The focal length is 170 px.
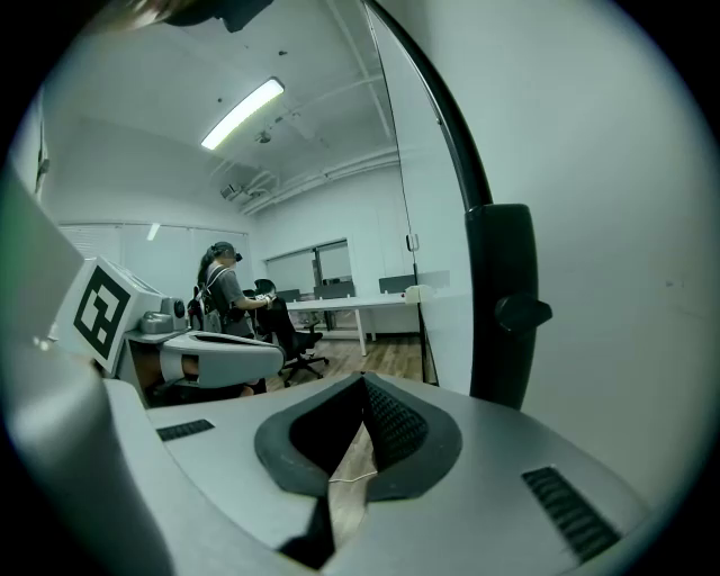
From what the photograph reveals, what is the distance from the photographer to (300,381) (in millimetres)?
1828

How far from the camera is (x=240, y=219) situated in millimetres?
3078

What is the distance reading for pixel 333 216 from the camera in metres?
2.90

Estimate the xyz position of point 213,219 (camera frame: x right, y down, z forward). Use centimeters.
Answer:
(-287.5, -131.7, 253.7)

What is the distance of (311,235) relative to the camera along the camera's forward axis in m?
3.08

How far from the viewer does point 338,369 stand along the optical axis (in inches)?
79.70

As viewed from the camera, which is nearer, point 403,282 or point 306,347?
point 306,347

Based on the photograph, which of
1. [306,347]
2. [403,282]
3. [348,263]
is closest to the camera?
[306,347]

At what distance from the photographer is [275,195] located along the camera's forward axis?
277.4 cm

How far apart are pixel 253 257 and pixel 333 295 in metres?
2.09

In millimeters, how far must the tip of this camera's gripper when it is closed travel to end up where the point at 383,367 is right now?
2051

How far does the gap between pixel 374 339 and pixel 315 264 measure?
176.5cm

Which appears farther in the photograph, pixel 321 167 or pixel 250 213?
pixel 250 213

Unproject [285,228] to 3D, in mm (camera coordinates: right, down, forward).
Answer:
(-1600, -1232, 3265)

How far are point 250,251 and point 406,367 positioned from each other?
3714 mm

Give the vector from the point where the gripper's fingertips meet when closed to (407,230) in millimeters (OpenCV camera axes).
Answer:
(721, -956, 2416)

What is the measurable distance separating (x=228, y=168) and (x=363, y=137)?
2449 millimetres

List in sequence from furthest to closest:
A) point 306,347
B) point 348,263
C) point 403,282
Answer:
point 348,263
point 403,282
point 306,347

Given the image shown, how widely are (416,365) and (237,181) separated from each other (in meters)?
4.73

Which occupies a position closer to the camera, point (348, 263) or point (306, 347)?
point (306, 347)

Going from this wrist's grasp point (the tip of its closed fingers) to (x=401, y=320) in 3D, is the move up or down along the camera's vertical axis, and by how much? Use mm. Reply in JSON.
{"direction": "down", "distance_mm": 461}

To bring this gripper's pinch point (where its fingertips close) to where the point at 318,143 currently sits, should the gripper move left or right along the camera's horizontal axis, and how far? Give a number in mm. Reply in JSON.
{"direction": "left", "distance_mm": 765}

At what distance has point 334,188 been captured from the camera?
283.6 centimetres

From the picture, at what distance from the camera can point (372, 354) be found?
2283 millimetres

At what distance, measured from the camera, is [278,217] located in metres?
3.30

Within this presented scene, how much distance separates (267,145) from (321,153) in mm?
1004

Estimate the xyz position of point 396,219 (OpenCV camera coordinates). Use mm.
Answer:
(549, -1081, 2564)
